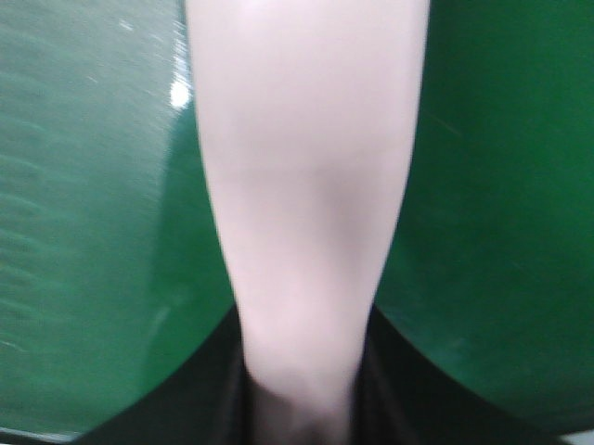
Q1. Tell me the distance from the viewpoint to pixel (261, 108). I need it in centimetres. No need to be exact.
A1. ~8cm

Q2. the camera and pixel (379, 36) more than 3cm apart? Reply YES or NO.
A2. YES

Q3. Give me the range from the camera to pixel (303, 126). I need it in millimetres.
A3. ~77mm

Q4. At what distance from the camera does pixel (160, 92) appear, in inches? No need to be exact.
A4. ~9in

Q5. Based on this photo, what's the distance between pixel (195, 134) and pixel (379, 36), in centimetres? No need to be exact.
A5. ~16cm

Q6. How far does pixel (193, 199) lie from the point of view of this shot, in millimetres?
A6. ~231mm

